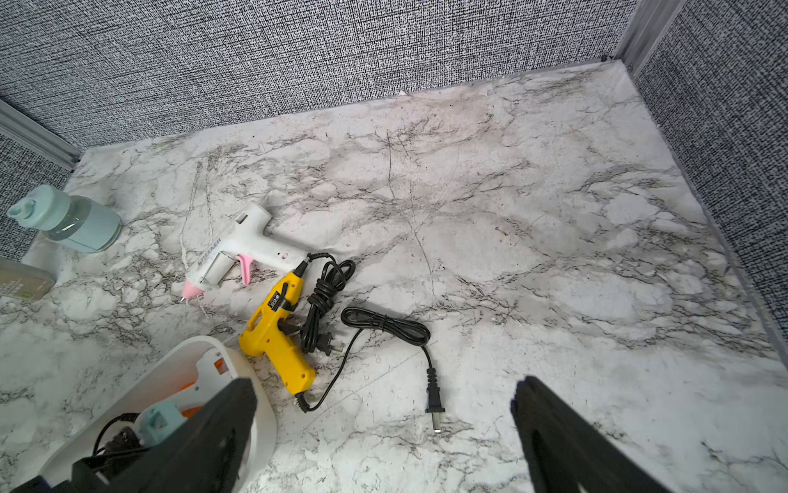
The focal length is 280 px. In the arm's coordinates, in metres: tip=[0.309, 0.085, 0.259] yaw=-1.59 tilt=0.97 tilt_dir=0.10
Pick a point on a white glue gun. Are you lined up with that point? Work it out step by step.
White glue gun: at (252, 249)
Going straight down, the gripper lands at: (424, 399)
Gap right in the image: about -0.235 m
Gap up in the image: about 0.179 m
Image right, in the arm's axes = (cos(yaw), sin(yaw)) = (cos(-1.59), sin(-1.59)) = (-0.019, -1.000)
Image up, in the arm's axes = (-sin(yaw), cos(yaw)) = (1.000, -0.019)
Move = gap right * image right + gap up * image up = -0.235 * (-0.019, -1.000) + 0.179 * (1.000, -0.019) = (0.183, 0.232) m
Goal = tip + move = (0.309, 0.085) + (0.183, 0.232) = (0.492, 0.317) m
Length of the move = sqrt(0.183^2 + 0.232^2) = 0.295 m
Lined up (within 0.02 m)? 0.295 >= 0.02, so no
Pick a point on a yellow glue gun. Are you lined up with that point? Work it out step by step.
Yellow glue gun: at (276, 341)
Going straight down, the gripper lands at: (424, 399)
Gap right in the image: about -0.177 m
Gap up in the image: about 0.059 m
Image right, in the arm's axes = (cos(yaw), sin(yaw)) = (cos(-1.59), sin(-1.59)) = (-0.019, -1.000)
Image up, in the arm's axes = (-sin(yaw), cos(yaw)) = (1.000, -0.019)
Move = gap right * image right + gap up * image up = -0.177 * (-0.019, -1.000) + 0.059 * (1.000, -0.019) = (0.062, 0.176) m
Goal = tip + move = (0.309, 0.085) + (0.062, 0.176) = (0.371, 0.261) m
Length of the move = sqrt(0.062^2 + 0.176^2) = 0.187 m
Lined up (within 0.02 m)? 0.187 >= 0.02, so no
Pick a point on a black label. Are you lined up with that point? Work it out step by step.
Black label: at (274, 302)
Going straight down, the gripper lands at: (424, 399)
Gap right in the image: about -0.185 m
Gap up in the image: about 0.102 m
Image right, in the arm's axes = (cos(yaw), sin(yaw)) = (cos(-1.59), sin(-1.59)) = (-0.019, -1.000)
Image up, in the arm's axes = (-sin(yaw), cos(yaw)) = (1.000, -0.019)
Move = gap right * image right + gap up * image up = -0.185 * (-0.019, -1.000) + 0.102 * (1.000, -0.019) = (0.106, 0.183) m
Goal = tip + move = (0.309, 0.085) + (0.106, 0.183) = (0.415, 0.268) m
Length of the move = sqrt(0.106^2 + 0.183^2) = 0.211 m
Lined up (within 0.02 m)? 0.211 >= 0.02, so no
